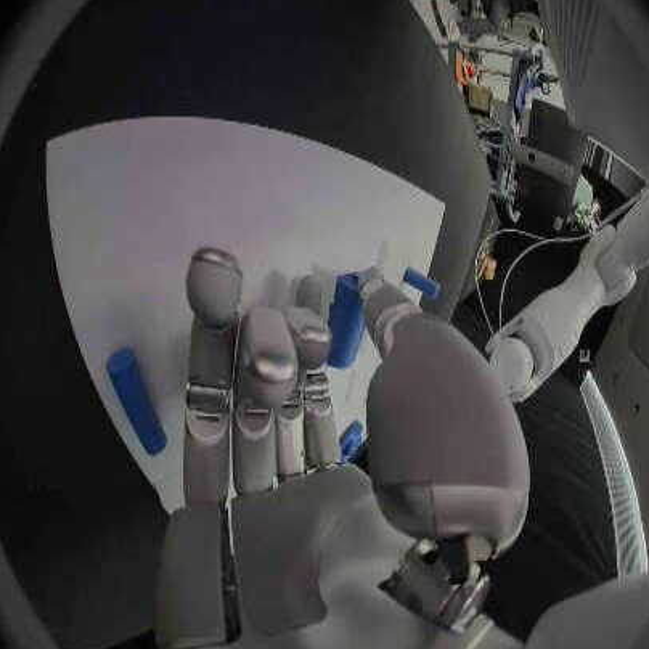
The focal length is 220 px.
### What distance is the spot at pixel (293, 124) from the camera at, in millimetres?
I'd say 104 millimetres.

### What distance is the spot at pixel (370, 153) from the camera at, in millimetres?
I'd say 150 millimetres.

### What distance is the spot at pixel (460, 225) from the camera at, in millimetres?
I'd say 369 millimetres.

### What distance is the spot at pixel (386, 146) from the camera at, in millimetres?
I'd say 159 millimetres.

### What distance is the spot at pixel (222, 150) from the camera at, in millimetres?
I'd say 86 millimetres.

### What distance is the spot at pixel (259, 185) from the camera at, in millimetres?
I'd say 106 millimetres.

